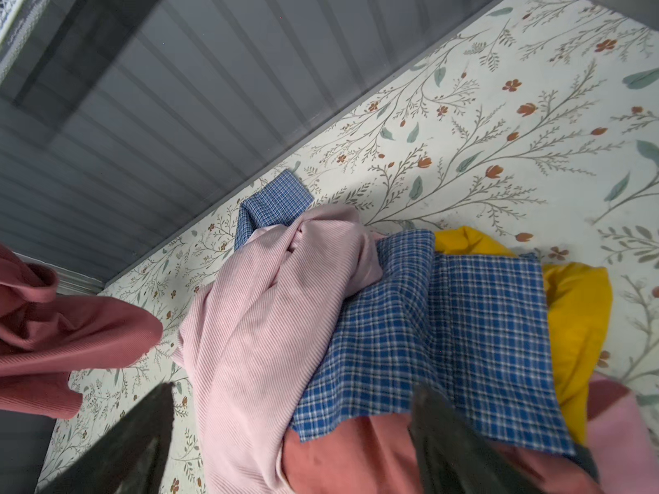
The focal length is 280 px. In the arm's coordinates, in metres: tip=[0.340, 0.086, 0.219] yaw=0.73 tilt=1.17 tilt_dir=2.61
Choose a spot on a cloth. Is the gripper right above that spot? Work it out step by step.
Cloth: pixel (258, 323)
Spot straight below the gripper: (350, 409)
Offset right in the picture ~ -0.065 m
Offset up in the picture ~ 0.053 m
Picture right, in the arm's axes = (cos(yaw), sin(yaw)) = (cos(0.73), sin(0.73)) = (0.745, 0.667)
Picture up, in the arm's axes = (-sin(yaw), cos(yaw)) = (-0.667, 0.745)
Move = offset right * picture right + offset up * picture up = -0.065 * (0.745, 0.667) + 0.053 * (-0.667, 0.745) = (-0.084, -0.004) m
New position = tip + move = (0.340, 0.086) + (-0.084, -0.004) = (0.256, 0.082) m
Length of the move = sqrt((-0.084)**2 + (-0.004)**2) = 0.084 m
Lined up (within 0.02 m)? 0.084 >= 0.02, so no
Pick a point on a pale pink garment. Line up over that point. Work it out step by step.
Pale pink garment: pixel (618, 439)
Spot straight below the gripper: (350, 409)
Offset right in the picture ~ 0.105 m
Offset up in the picture ~ -0.011 m
Picture right, in the arm's axes = (cos(yaw), sin(yaw)) = (cos(0.73), sin(0.73)) = (0.745, 0.667)
Picture up, in the arm's axes = (-sin(yaw), cos(yaw)) = (-0.667, 0.745)
Move = offset right * picture right + offset up * picture up = 0.105 * (0.745, 0.667) + (-0.011) * (-0.667, 0.745) = (0.086, 0.062) m
New position = tip + move = (0.340, 0.086) + (0.086, 0.062) = (0.426, 0.148) m
Length of the move = sqrt(0.086**2 + 0.062**2) = 0.106 m
Lined up already (within 0.02 m)? 0.106 >= 0.02, so no
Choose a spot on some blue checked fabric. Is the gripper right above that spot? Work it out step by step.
Blue checked fabric: pixel (280, 201)
Spot straight below the gripper: (350, 409)
Offset right in the picture ~ -0.151 m
Offset up in the picture ~ 0.301 m
Picture right, in the arm's axes = (cos(yaw), sin(yaw)) = (cos(0.73), sin(0.73)) = (0.745, 0.667)
Picture up, in the arm's axes = (-sin(yaw), cos(yaw)) = (-0.667, 0.745)
Move = offset right * picture right + offset up * picture up = -0.151 * (0.745, 0.667) + 0.301 * (-0.667, 0.745) = (-0.313, 0.124) m
New position = tip + move = (0.340, 0.086) + (-0.313, 0.124) = (0.027, 0.210) m
Length of the move = sqrt((-0.313)**2 + 0.124**2) = 0.337 m
Lined up (within 0.02 m)? 0.337 >= 0.02, so no
